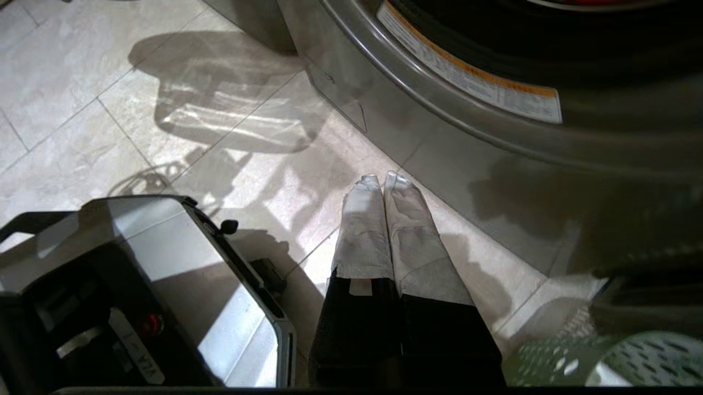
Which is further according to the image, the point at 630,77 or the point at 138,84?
the point at 138,84

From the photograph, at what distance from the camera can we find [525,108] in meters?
0.378

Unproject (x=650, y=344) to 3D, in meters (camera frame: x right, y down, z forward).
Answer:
(0.276, 0.138, 0.327)

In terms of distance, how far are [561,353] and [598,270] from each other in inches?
5.88

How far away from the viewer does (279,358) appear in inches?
16.41

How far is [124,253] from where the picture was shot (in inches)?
19.12

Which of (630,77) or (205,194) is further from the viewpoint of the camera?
(205,194)

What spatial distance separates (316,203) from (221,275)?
0.323m

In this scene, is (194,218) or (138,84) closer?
(194,218)

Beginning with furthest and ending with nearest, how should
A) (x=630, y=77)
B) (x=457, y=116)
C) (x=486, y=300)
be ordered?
(x=486, y=300) → (x=457, y=116) → (x=630, y=77)

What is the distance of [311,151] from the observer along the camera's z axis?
0.787 meters

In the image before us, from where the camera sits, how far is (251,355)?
42.1cm

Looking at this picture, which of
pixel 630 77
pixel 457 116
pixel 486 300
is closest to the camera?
pixel 630 77

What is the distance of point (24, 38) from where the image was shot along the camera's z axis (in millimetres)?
1037

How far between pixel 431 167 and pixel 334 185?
0.746 feet

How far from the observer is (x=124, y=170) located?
0.853 meters

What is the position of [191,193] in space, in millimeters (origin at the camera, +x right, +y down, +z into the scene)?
(-367, -9, 802)

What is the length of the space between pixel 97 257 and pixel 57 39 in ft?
2.940

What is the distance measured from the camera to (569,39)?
338 millimetres

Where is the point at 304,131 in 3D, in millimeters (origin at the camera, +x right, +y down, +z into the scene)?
(-110, -149, 803)

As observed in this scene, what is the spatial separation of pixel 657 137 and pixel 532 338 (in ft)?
1.604

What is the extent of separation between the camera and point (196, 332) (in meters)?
0.439

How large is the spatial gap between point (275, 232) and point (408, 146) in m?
0.331
